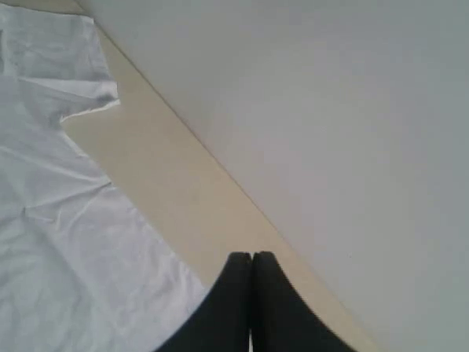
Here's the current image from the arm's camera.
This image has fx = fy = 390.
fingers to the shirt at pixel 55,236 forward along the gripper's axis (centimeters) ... 28.4
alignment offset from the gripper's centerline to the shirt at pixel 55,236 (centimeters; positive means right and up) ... [-21.3, -14.4]
